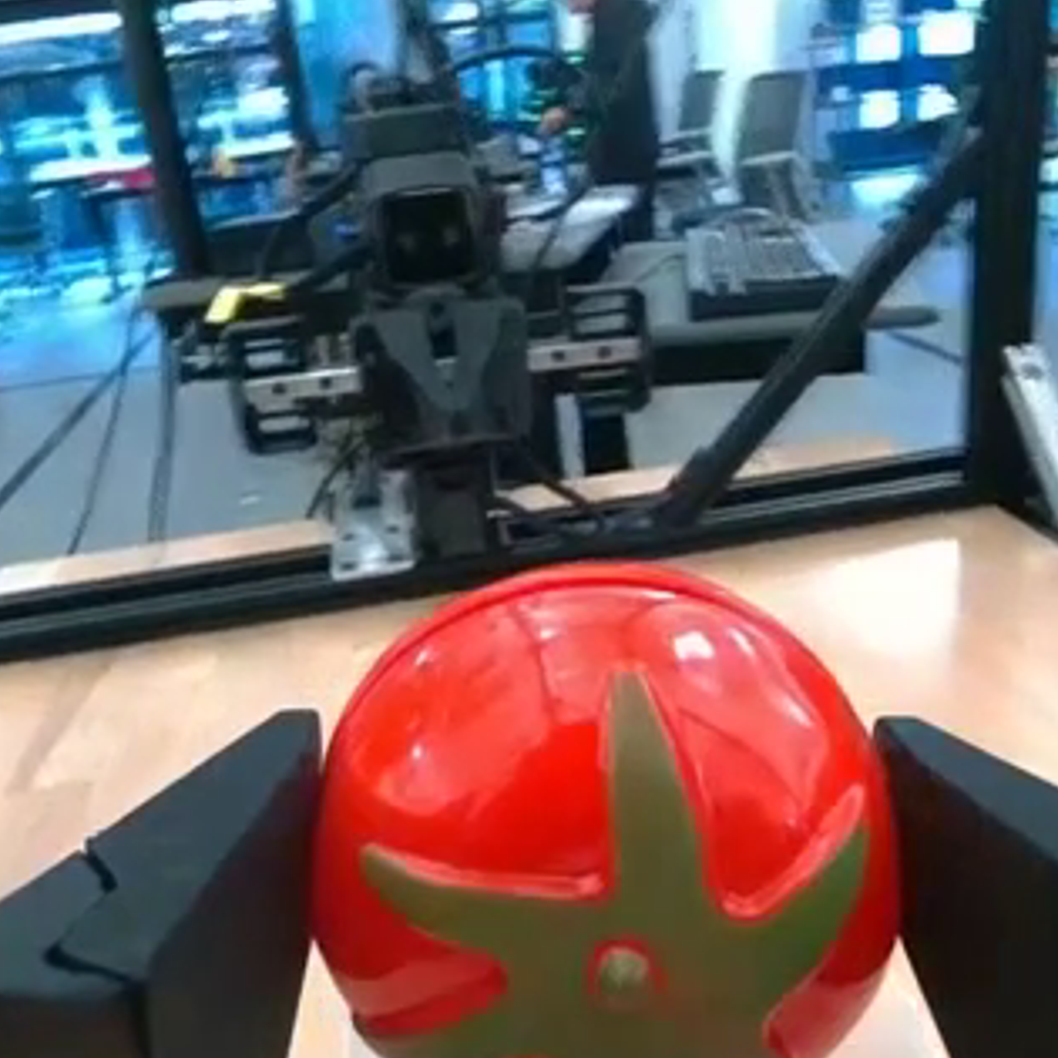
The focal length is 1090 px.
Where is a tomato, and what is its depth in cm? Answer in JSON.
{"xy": [599, 854], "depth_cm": 8.4}
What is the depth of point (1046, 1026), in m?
0.079
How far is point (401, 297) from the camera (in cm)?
46.5
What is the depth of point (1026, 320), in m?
0.689
